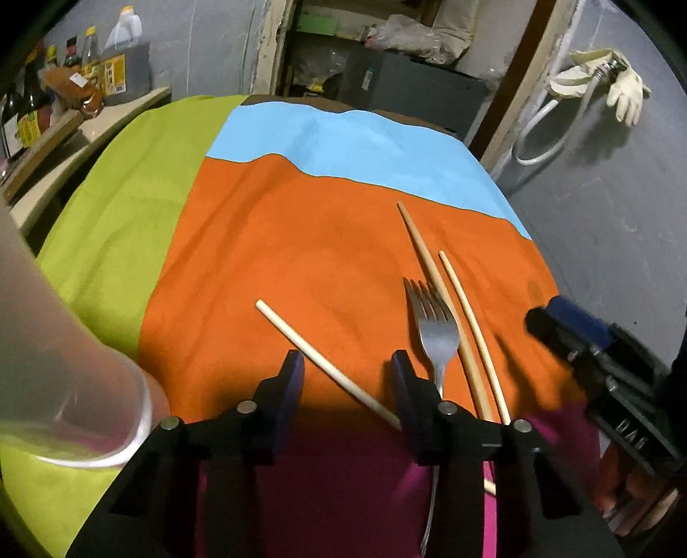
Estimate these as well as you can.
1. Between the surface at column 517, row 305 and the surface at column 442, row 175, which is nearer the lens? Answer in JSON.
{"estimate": "surface at column 517, row 305"}
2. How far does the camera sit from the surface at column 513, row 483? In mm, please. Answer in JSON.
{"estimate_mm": 46}
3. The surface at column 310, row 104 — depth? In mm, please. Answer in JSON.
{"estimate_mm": 298}
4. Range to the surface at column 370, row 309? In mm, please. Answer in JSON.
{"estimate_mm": 149}
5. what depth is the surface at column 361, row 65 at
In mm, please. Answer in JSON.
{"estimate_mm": 818}
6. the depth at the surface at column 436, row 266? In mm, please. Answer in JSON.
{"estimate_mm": 173}
